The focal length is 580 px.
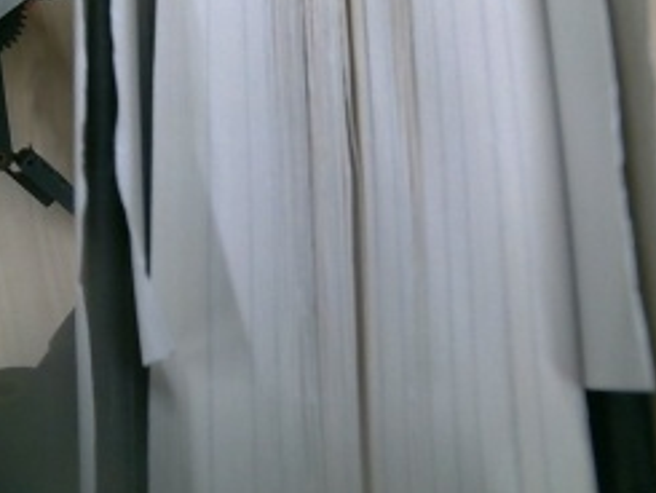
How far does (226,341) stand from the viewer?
0.062 meters

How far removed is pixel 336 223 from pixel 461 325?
0.056 feet

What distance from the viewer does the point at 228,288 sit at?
63 mm

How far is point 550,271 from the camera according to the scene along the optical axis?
0.209ft

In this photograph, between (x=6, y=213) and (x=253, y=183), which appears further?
(x=6, y=213)

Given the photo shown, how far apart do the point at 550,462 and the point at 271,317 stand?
1.28 inches

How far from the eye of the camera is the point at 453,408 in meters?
0.062

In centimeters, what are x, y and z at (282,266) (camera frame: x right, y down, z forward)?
(-0.5, 0.2, 6.3)

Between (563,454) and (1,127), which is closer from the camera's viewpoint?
(563,454)

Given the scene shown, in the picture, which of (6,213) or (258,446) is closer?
(258,446)

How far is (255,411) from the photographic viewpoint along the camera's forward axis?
62 millimetres

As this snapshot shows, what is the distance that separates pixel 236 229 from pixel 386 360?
2.1 centimetres

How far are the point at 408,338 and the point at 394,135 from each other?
22 millimetres

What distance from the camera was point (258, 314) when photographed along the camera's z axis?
0.205 feet

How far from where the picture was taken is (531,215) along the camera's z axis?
0.064 meters

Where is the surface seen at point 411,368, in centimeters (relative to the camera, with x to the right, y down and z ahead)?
(0.9, 1.3, 6.3)

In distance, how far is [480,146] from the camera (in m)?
0.064
